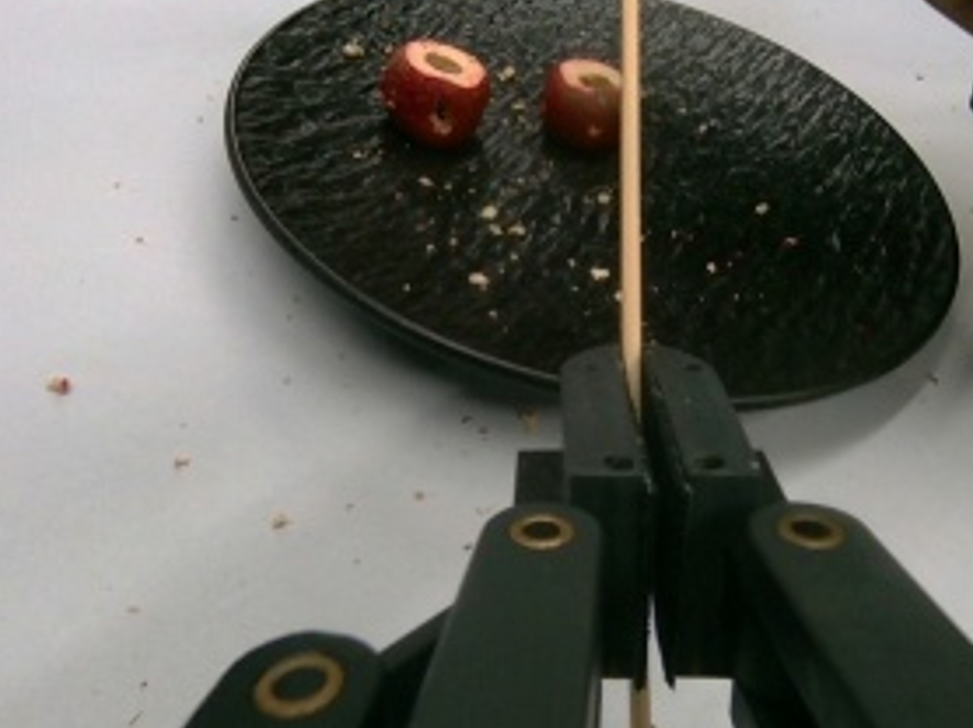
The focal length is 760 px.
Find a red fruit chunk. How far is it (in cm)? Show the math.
Position in the image: (435, 85)
Endpoints: (387, 74), (481, 112)
Span in pixels = √((481 − 387)² + (112 − 74)²) = 101 px
Actual span ≈ 2.7 cm
Depth = focal length × actual span ÷ span in pixels = 760 × 2.7 ÷ 101 = 20.3 cm
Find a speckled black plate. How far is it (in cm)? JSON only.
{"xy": [803, 253], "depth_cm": 21.7}
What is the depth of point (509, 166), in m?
0.222
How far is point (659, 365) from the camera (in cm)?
9.8
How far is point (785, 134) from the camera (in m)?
0.258
